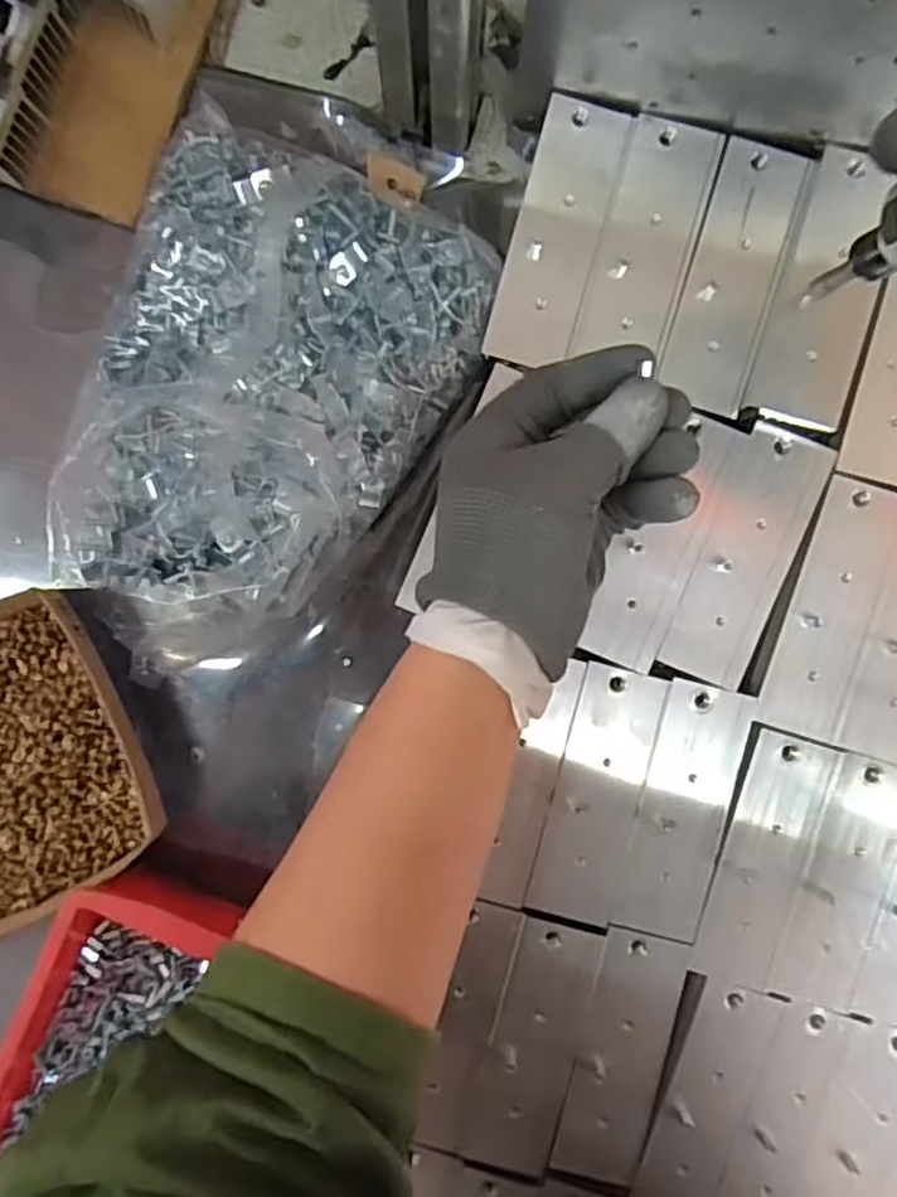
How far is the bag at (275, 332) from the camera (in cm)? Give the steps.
Endpoints: (348, 106), (157, 673)
True size ≈ 28.0 cm
Size in pixels = √((348 − 157)² + (673 − 106)²) = 598 px
Focal length ≈ 770 px
Depth = focal length × true size / size in pixels = 770 × 28.0 / 598 = 36.1 cm
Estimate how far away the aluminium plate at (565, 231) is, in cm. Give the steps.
Endpoints: (593, 104), (520, 366)
True size ≈ 12.7 cm
Size in pixels = √((593 − 520)² + (366 − 104)²) = 272 px
Depth = focal length × true size / size in pixels = 770 × 12.7 / 272 = 36.0 cm
